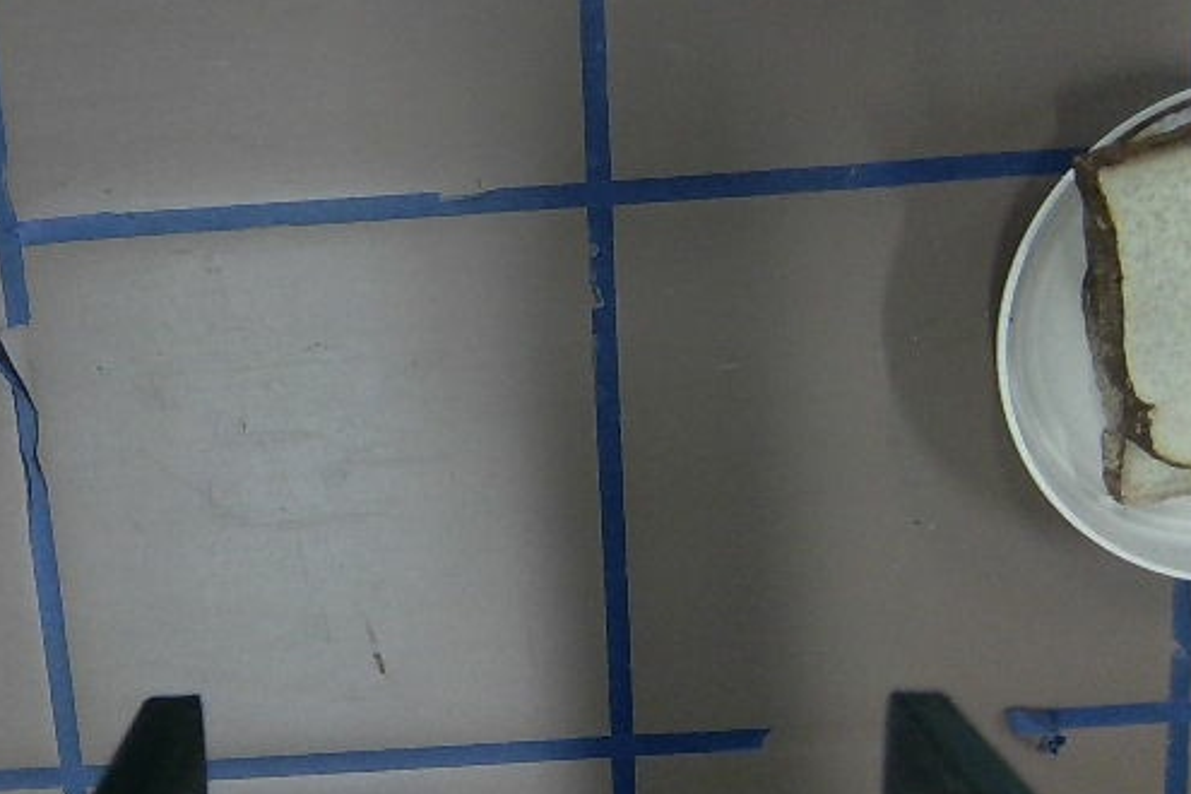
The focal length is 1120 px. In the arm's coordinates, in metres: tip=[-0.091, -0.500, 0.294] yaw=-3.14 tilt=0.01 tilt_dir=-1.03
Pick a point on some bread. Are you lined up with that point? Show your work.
Bread: at (1146, 186)
Going straight down, the gripper lands at: (488, 383)
Gap right in the image ~ 0.233 m
Gap up in the image ~ 0.077 m
Image right, in the arm's axes = (cos(yaw), sin(yaw)) = (cos(-3.14), sin(-3.14)) = (-1.000, -0.002)
Image up, in the arm's axes = (-sin(yaw), cos(yaw)) = (0.002, -1.000)
Move = gap right * image right + gap up * image up = 0.233 * (-1.000, -0.002) + 0.077 * (0.002, -1.000) = (-0.233, -0.077) m
New position = tip + move = (-0.091, -0.500) + (-0.233, -0.077) = (-0.324, -0.577) m
Length of the move = sqrt((-0.233)**2 + (-0.077)**2) = 0.245 m
Lined up (within 0.02 m)? 0.245 >= 0.02, so no
